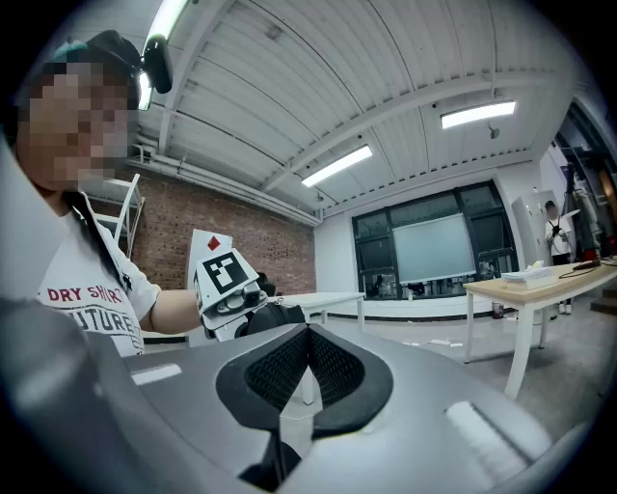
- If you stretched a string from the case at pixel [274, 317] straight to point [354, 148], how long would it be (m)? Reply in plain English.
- The distance is about 2.65 meters.
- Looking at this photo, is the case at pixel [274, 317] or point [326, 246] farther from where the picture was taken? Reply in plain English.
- It would be point [326, 246].
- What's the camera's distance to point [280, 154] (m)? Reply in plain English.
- 2.16 meters, roughly.
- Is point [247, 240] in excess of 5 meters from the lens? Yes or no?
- No
